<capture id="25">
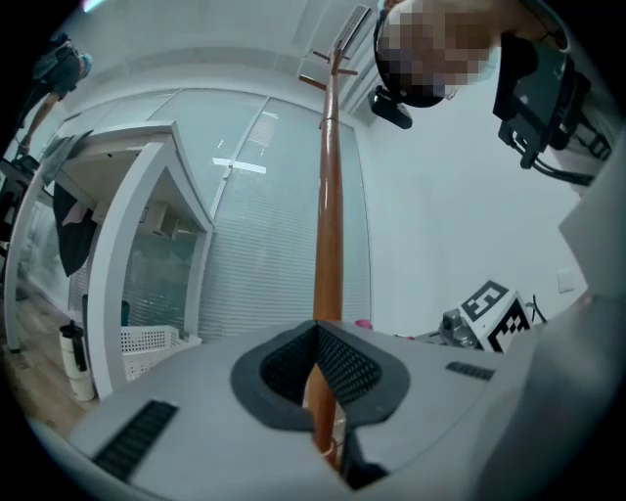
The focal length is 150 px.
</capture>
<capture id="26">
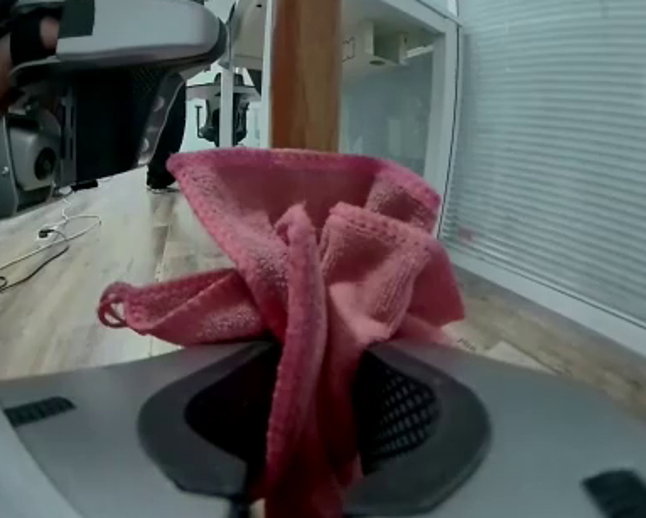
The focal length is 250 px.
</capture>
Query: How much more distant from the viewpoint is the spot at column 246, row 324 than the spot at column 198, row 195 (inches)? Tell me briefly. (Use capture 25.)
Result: About 10.5 inches further away.
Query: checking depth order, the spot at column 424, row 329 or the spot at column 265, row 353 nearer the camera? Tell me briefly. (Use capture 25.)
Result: The spot at column 265, row 353.
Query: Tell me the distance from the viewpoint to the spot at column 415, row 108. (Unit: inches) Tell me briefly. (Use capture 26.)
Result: It's roughly 26.9 inches from the lens.
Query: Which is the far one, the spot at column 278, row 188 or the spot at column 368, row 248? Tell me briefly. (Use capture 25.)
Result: My answer is the spot at column 368, row 248.
